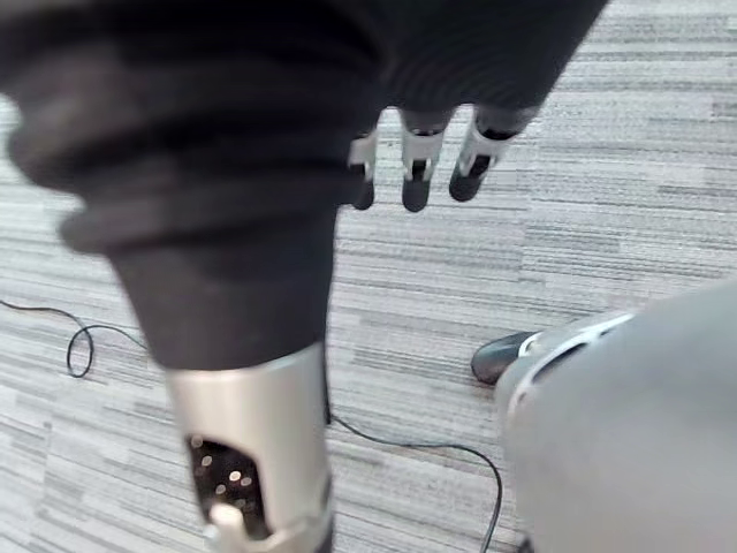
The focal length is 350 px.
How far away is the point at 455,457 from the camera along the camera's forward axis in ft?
1.834

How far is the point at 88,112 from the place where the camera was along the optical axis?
1.42 inches

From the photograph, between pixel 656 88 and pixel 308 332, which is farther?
pixel 656 88

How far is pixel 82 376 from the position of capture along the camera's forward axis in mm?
783

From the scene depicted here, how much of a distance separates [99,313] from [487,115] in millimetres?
938

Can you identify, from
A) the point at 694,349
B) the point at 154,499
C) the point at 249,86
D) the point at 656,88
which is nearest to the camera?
the point at 249,86

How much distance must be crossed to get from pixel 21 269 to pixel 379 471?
1007 mm

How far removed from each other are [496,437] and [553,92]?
1.859ft

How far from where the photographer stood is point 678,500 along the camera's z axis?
0.376 feet

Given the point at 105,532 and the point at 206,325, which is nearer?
the point at 206,325

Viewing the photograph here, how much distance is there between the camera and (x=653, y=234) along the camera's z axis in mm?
510

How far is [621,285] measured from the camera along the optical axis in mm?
517

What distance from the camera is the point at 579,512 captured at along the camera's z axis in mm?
155

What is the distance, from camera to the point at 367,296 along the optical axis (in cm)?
61.9

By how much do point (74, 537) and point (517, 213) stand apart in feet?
3.759

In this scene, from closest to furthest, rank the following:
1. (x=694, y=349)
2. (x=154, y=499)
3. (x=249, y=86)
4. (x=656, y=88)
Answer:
(x=249, y=86) → (x=694, y=349) → (x=656, y=88) → (x=154, y=499)

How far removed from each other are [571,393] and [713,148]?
0.578m

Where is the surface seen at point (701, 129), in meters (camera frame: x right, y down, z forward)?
(0.511, -0.240, 0.500)

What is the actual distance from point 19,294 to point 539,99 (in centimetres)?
119.3

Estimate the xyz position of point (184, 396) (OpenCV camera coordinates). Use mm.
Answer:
(-26, 16, 51)

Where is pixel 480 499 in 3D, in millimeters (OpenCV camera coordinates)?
(192, 332, 544)

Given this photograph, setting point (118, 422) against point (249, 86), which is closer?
point (249, 86)

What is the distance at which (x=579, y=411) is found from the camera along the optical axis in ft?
0.563
